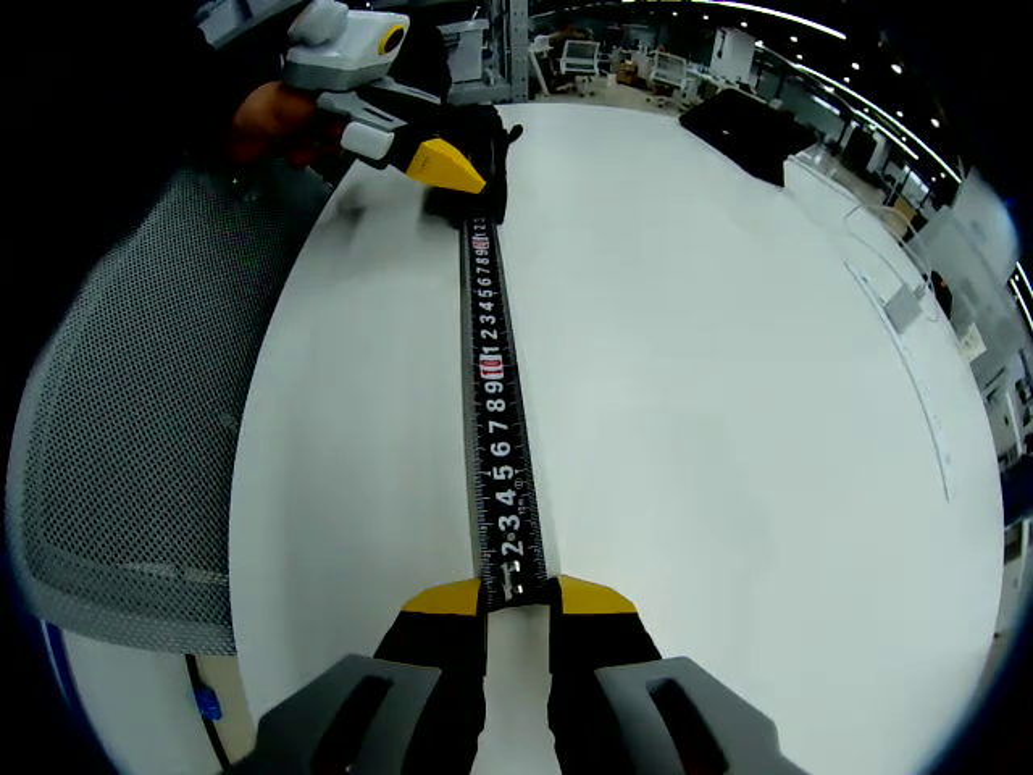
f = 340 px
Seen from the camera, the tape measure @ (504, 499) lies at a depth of 5 inches.
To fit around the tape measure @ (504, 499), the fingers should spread 1 inch.
